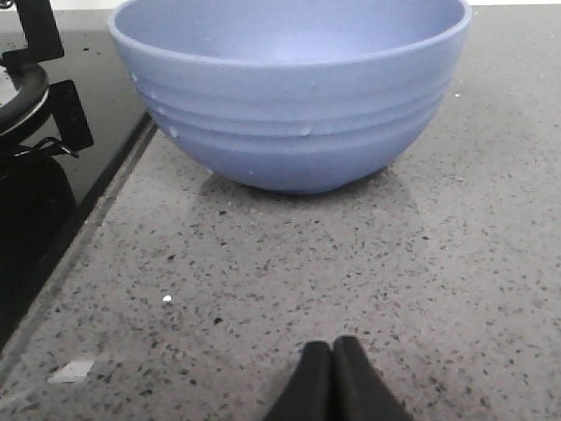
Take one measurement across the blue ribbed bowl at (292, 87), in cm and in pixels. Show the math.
Real size ≈ 11.5 cm
Edges: (142, 96), (442, 96)
Apparent size = 442 - 142 = 300 px
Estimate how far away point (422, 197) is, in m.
0.233
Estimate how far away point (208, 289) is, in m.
0.184
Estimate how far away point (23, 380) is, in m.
0.153
